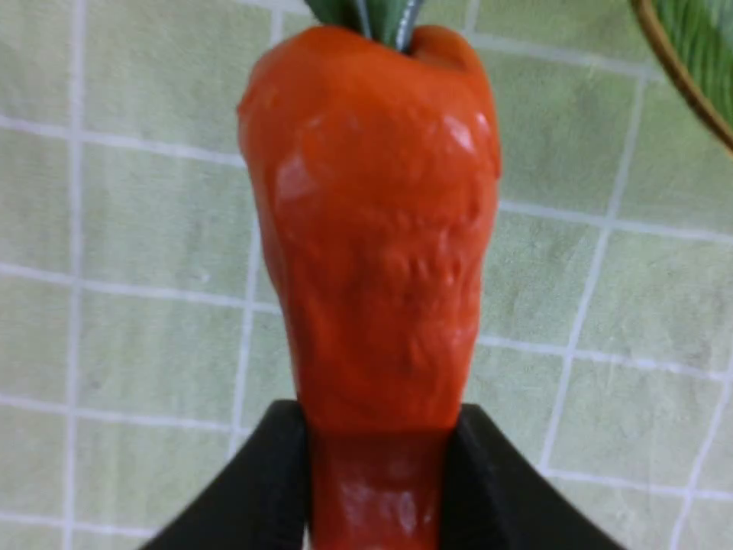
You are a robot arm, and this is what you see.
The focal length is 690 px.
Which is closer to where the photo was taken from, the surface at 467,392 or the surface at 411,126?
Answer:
the surface at 411,126
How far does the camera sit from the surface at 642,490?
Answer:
0.217 m
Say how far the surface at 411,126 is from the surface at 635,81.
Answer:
0.125 m
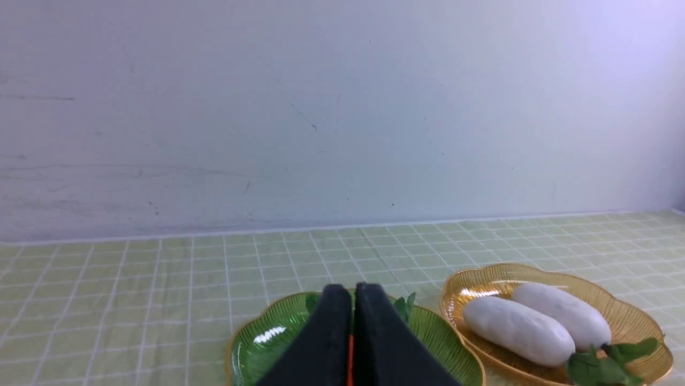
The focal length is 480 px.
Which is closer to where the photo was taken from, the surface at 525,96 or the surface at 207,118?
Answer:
the surface at 207,118
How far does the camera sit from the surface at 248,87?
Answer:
0.734 m
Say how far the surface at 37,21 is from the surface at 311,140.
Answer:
0.404 m
